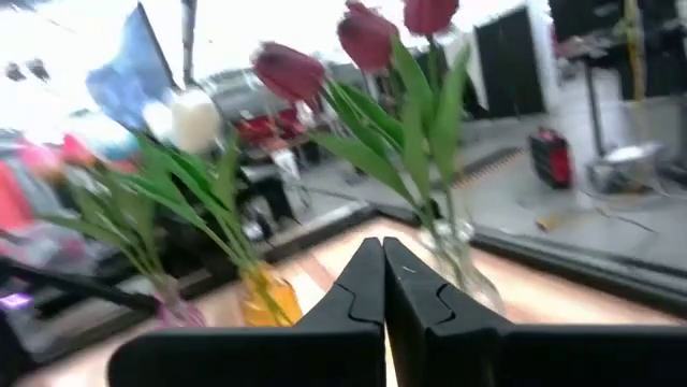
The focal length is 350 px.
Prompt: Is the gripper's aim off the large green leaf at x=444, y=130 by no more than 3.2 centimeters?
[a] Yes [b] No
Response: b

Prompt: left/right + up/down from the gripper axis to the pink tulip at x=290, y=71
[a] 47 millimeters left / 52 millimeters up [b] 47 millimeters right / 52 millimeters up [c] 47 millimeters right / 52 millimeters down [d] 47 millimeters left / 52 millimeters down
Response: a

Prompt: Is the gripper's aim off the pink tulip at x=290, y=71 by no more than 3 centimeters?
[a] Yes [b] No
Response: b

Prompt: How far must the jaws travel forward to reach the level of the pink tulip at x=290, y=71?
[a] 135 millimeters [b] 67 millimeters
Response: a

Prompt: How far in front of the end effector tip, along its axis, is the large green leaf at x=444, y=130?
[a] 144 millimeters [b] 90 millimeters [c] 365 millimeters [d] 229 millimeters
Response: a

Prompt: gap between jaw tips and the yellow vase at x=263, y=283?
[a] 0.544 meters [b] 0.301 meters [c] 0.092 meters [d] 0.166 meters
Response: b

